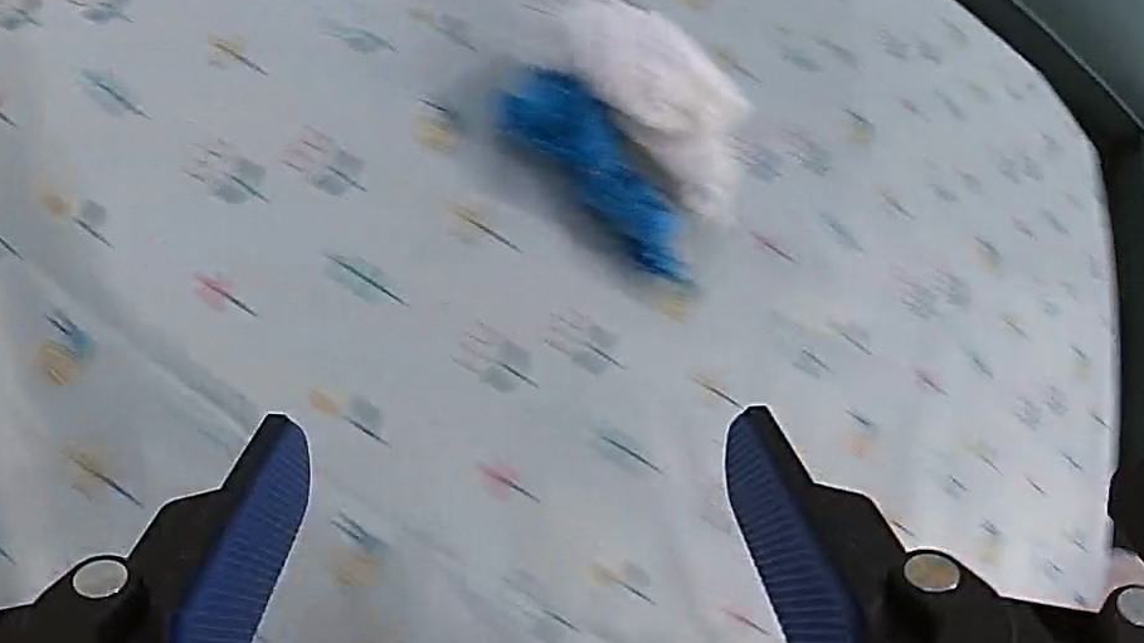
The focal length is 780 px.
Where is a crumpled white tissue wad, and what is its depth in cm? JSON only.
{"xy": [653, 83], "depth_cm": 23.0}
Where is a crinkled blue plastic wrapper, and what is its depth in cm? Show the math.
Location: (597, 171)
Edge pixels: (515, 84), (679, 243)
Apparent size = sqrt((679 - 515)^2 + (243 - 84)^2) = 228 px
Actual size ≈ 7.6 cm
Depth = focal length * actual size / apparent size = 780 * 7.6 / 228 = 26.0 cm
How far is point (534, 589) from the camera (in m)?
0.210
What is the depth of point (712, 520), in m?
0.238
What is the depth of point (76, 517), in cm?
17.2
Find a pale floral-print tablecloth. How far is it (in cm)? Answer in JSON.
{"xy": [30, 52], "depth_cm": 21.0}
